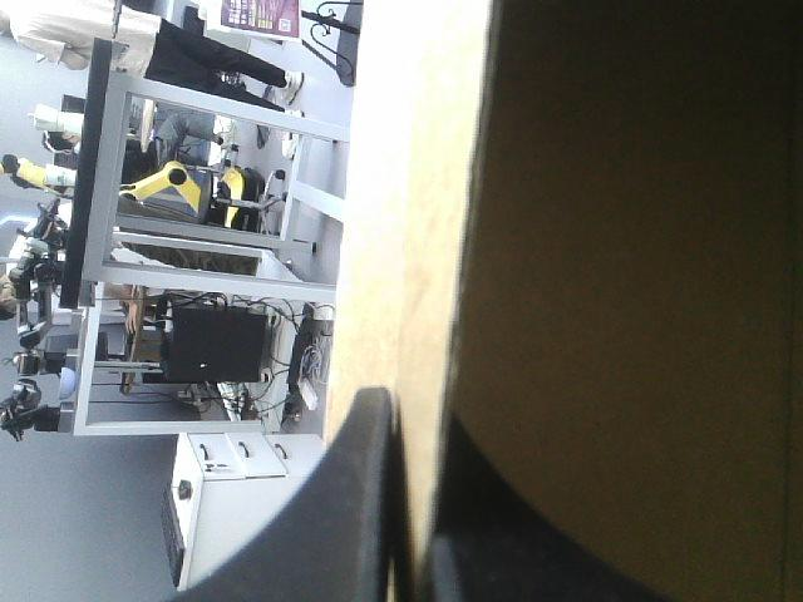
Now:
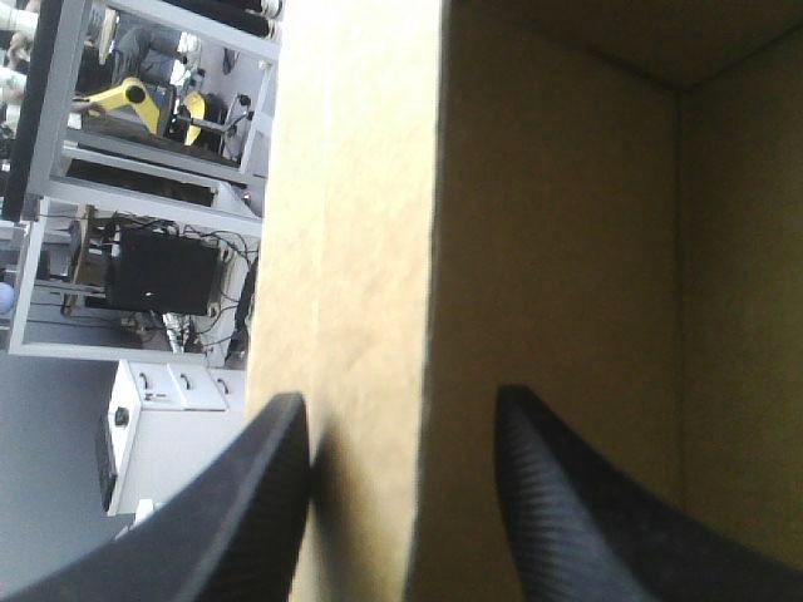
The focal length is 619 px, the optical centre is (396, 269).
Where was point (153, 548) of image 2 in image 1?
on the gripper
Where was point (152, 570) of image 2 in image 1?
on the gripper
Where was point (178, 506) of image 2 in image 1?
on the gripper
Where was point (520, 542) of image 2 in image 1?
on the gripper
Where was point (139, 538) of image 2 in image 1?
on the gripper
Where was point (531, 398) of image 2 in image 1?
on the gripper
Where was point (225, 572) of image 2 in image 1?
on the gripper
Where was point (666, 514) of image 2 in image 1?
on the gripper
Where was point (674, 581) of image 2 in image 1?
on the gripper
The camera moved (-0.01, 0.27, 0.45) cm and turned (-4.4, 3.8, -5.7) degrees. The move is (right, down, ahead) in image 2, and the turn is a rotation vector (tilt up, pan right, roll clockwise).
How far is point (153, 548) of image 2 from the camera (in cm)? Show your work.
Same point in image 1: it moves with the camera, so can't triangulate
Depth by eye ≈ 7.0 cm
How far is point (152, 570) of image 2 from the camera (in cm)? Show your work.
Same point in image 1: it moves with the camera, so can't triangulate
Depth by eye ≈ 6.5 cm
